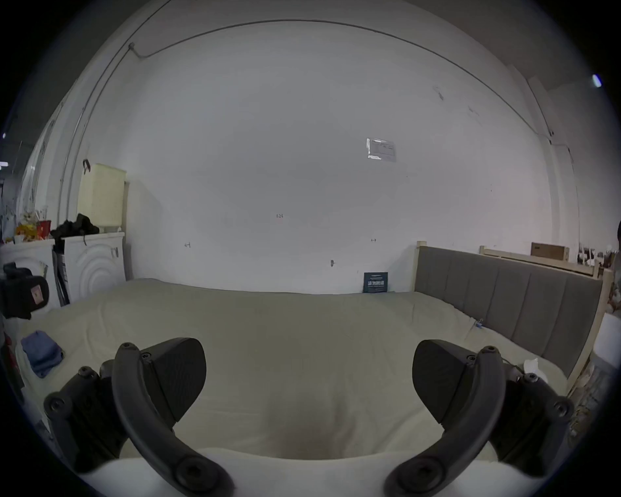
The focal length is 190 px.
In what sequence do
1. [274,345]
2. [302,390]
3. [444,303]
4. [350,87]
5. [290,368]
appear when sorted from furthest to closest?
[350,87] > [444,303] > [274,345] > [290,368] > [302,390]

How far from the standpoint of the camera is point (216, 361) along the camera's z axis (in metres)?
0.418

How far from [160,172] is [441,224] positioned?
217.8 centimetres

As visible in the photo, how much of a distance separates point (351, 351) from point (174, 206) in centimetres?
136.7

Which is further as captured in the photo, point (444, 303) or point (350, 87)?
point (350, 87)

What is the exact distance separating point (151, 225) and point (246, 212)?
796 millimetres

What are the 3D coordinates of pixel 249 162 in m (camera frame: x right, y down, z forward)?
(-0.391, -0.555, 1.082)

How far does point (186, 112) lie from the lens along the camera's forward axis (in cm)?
99.6

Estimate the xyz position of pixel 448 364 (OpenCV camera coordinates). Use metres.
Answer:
(0.059, 0.050, 0.055)

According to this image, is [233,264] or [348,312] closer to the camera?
[348,312]

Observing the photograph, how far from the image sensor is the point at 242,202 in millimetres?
1101

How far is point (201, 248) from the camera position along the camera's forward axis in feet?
3.629

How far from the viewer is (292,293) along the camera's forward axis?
3.550ft

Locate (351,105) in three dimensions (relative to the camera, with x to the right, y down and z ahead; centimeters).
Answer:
(29.5, -104.4, 107.8)

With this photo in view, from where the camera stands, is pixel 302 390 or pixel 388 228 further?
pixel 388 228

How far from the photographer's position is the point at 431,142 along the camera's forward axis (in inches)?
44.73

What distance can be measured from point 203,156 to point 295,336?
1.254 metres

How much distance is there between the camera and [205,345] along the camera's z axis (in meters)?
0.481

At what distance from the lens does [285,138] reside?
1.081 metres

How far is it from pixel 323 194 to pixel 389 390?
3.441ft

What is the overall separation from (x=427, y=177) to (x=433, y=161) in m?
0.169

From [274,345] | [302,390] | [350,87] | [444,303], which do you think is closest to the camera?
[302,390]

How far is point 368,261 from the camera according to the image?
3.883 feet
